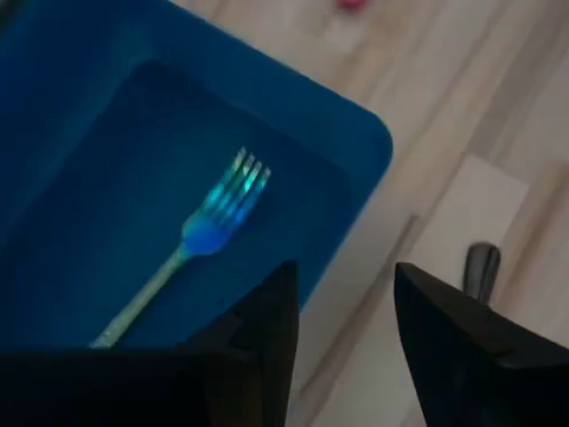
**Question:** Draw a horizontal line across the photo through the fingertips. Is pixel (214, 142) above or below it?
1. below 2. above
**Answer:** 2

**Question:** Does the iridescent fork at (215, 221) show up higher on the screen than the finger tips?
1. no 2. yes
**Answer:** 2

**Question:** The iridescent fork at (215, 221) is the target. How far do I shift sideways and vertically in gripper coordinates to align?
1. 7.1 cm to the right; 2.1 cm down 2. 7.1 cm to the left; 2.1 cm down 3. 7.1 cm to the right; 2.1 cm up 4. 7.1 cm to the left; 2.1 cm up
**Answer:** 2

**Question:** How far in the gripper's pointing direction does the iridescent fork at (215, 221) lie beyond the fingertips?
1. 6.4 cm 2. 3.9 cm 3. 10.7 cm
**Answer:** 3

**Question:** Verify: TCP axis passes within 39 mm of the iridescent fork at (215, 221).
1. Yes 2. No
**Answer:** 2

